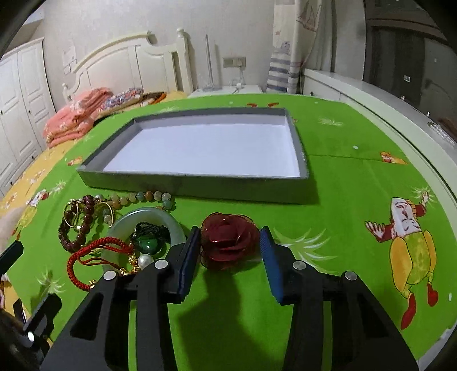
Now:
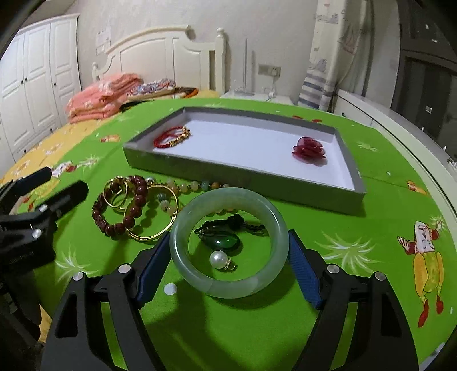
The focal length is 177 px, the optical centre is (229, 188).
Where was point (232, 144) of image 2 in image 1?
[174, 147]
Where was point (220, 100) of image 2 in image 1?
[176, 102]
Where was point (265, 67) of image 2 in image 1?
[229, 59]
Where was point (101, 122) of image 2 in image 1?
[76, 142]
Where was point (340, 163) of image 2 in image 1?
[290, 146]
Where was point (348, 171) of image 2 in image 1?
[295, 155]
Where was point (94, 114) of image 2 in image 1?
[70, 134]
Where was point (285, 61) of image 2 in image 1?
[249, 50]
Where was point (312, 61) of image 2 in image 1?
[275, 45]
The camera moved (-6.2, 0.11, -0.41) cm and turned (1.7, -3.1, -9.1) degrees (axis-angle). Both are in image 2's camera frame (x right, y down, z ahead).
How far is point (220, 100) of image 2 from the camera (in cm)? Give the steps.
Same point in image 1: (176, 102)
Lens distortion: too large to triangulate
Depth by eye ≈ 46.7 cm
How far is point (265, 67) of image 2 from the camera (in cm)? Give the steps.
Same point in image 1: (229, 59)
Lens distortion: too large to triangulate
Depth by eye ≈ 112.1 cm
